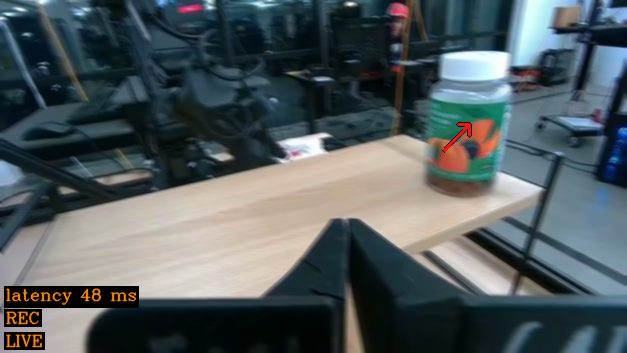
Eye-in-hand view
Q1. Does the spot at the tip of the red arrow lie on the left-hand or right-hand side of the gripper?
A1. right

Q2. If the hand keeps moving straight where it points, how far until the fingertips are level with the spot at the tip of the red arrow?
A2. 159 mm

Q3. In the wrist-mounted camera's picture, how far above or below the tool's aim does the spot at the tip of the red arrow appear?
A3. 5 mm up

